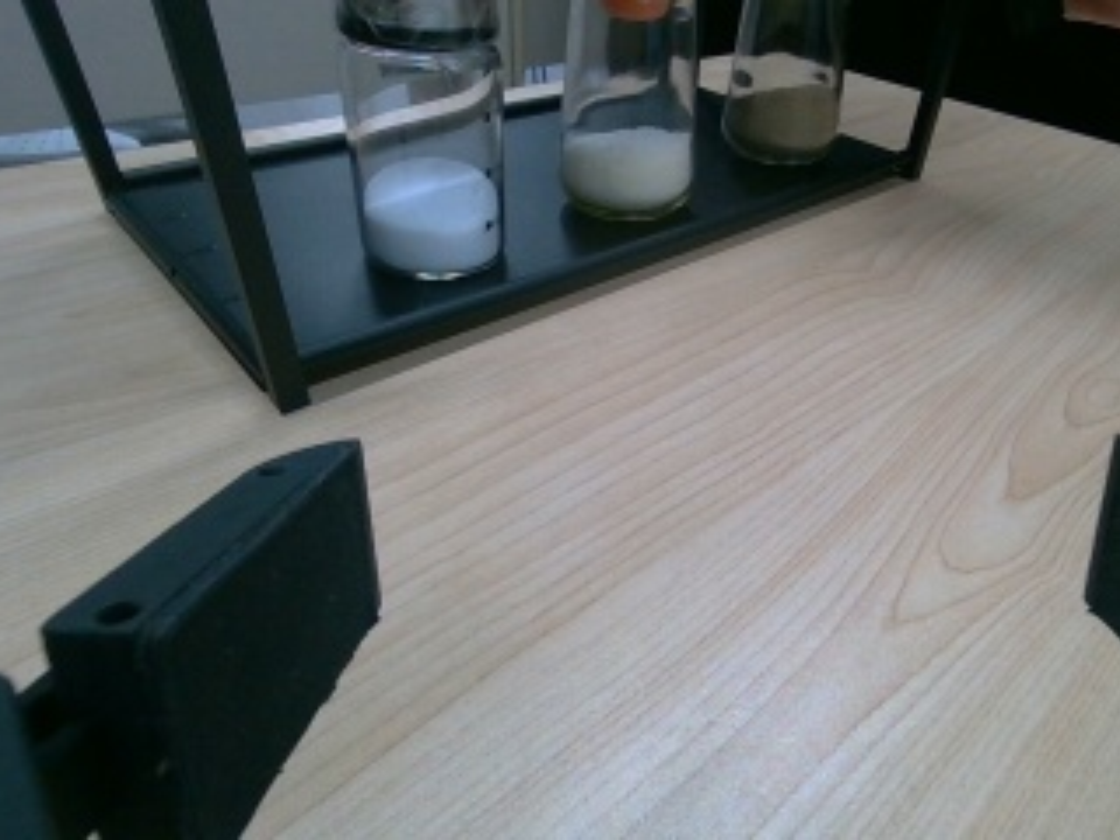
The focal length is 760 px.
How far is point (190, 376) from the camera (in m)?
0.26
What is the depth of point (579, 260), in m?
0.33
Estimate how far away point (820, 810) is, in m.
0.15
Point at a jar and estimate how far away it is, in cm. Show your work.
Location: (631, 36)
Edges: (565, 110), (694, 110)
Apparent size = 694 − 565 = 129 px
Physical size ≈ 6.1 cm
Depth = focal length × physical size / apparent size = 760 × 6.1 / 129 = 35.9 cm
